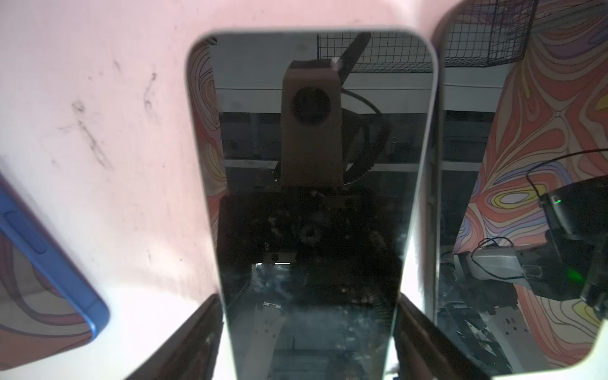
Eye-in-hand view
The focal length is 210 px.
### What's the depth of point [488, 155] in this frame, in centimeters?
7.0cm

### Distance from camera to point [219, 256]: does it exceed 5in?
no

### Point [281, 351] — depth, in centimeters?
9.4cm

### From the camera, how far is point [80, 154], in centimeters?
7.5cm

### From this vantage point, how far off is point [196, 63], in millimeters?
64mm

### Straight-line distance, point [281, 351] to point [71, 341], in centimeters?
9.4cm

